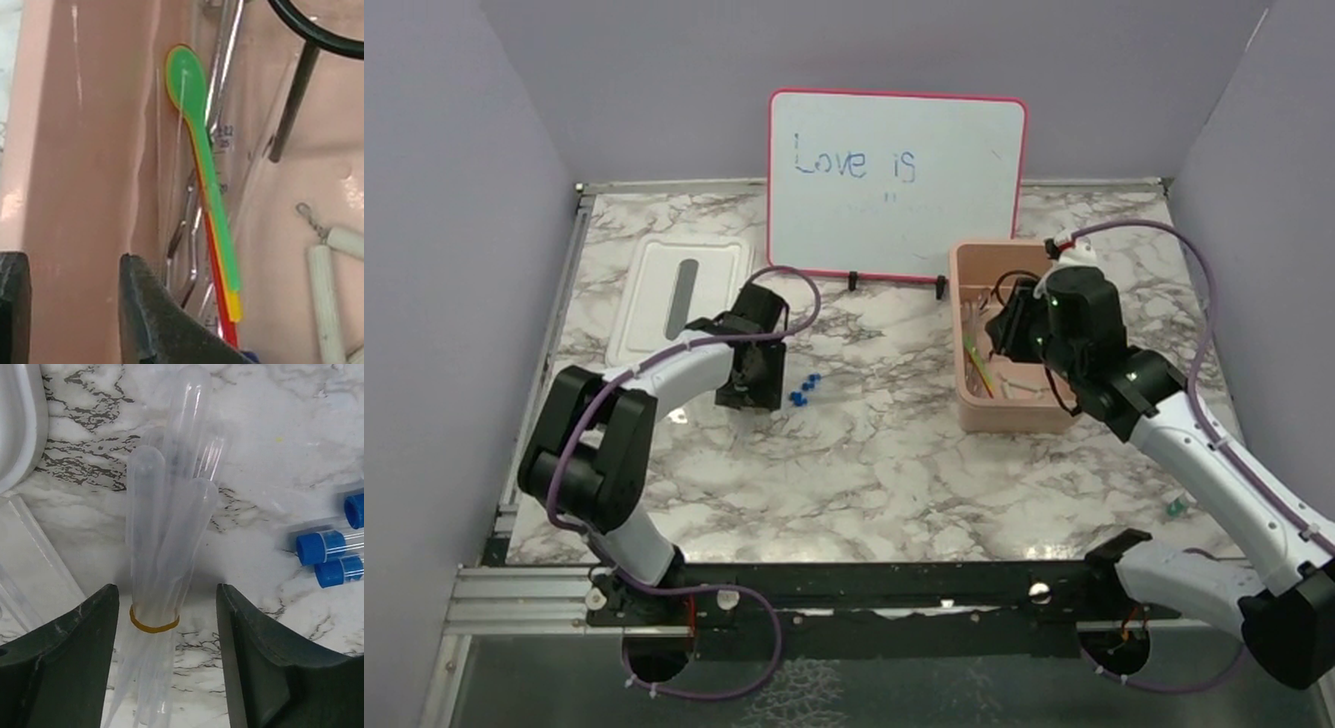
**Need depth of the green-yellow-red stick at (209, 171) from the camera. Report lengths in mm.**
It's 310 mm away.

**If you stretched a string from pixel (214, 204) straight to the green-yellow-red stick at (209, 171), how long would it be? Report lengths in mm.**
~16 mm

**What's the depth of pixel (276, 102) in this frame? Report lengths in mm.**
Approximately 343 mm.

**am i right that pixel (347, 256) is further from camera than pixel (88, 339)
Write 1 for yes and 0 for no.**
1

**What's the camera depth reading for pixel (80, 41)? Report lengths in mm.**
239 mm or so.

**Are the camera and pixel (214, 204) separated by more than 500 mm? Write 1 for yes and 0 for no.**
0

**Range to pixel (309, 283)? Report lengths in mm.**
328 mm from the camera.

**Looking at this photo, what's the depth of pixel (331, 76)? Report lengths in mm.**
340 mm, roughly.

